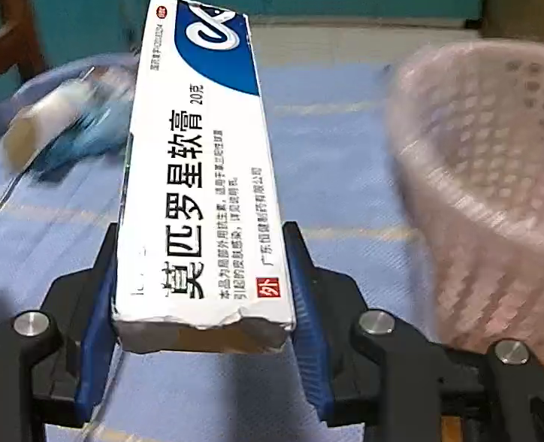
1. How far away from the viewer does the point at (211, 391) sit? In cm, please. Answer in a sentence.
The depth is 22.6 cm.
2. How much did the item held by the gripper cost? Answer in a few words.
Can't tell from the photo
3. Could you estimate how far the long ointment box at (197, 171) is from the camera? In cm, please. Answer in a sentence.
I'd say 11.0 cm.
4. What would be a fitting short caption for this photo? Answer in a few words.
Gripper holding an ointment box
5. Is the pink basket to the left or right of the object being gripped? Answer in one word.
Right
